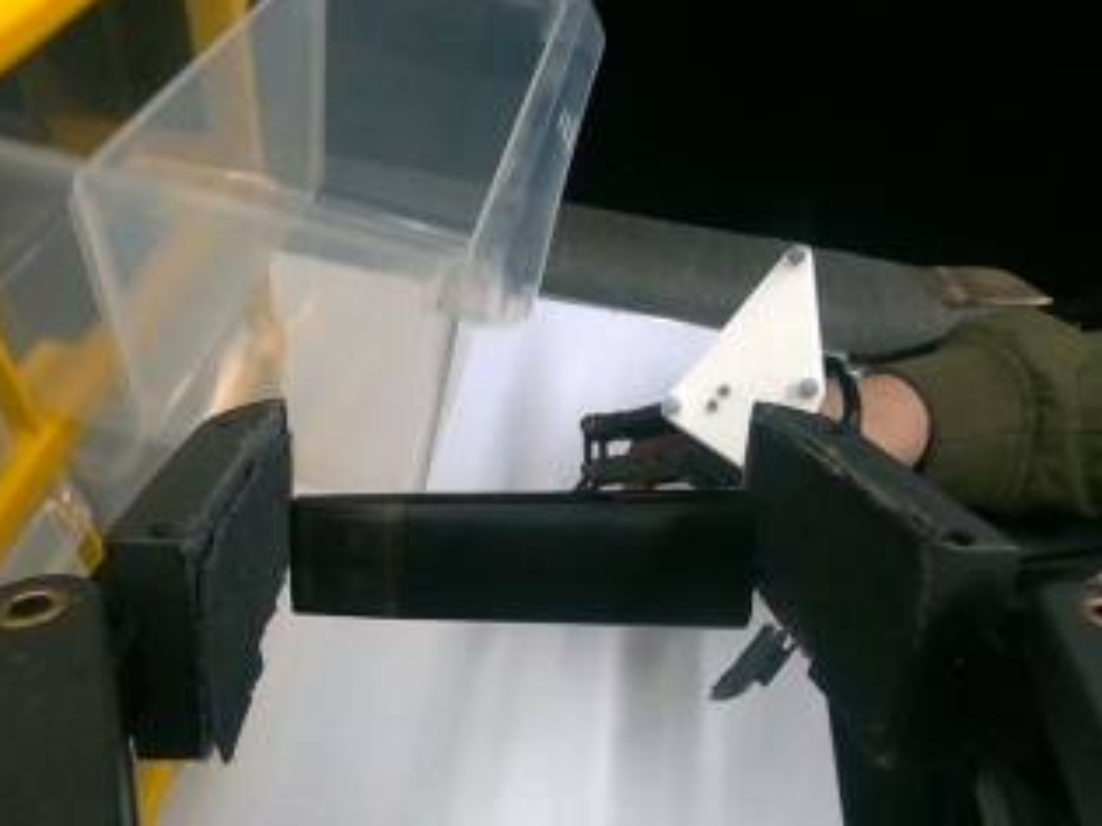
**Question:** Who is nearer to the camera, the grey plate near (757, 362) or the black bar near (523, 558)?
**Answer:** the black bar

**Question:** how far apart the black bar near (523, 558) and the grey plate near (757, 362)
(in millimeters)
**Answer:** 236 mm

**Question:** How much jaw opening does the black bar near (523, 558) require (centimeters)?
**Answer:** 1.4 cm

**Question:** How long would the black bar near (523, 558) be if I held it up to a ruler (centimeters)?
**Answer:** 5.1 cm

